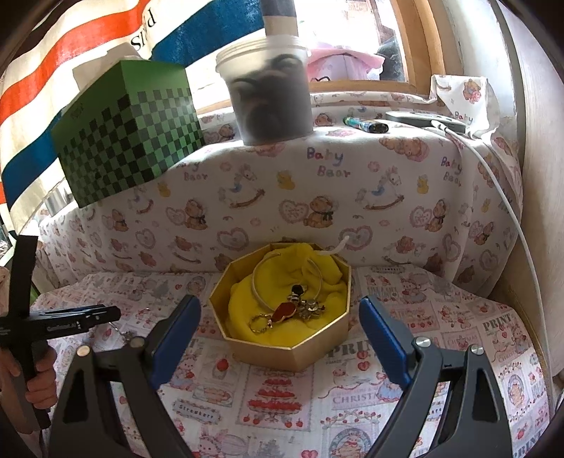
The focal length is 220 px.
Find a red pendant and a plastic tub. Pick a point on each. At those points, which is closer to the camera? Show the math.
Red pendant: at (286, 309), depth: about 17.8 cm
Plastic tub: at (263, 72), depth: about 14.8 cm
Comparison: 14.8 < 17.8
Closer: plastic tub
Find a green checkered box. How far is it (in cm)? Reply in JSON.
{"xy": [134, 123], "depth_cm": 14.2}
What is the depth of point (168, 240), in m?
0.248
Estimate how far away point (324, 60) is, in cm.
26.2
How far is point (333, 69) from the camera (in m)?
0.268
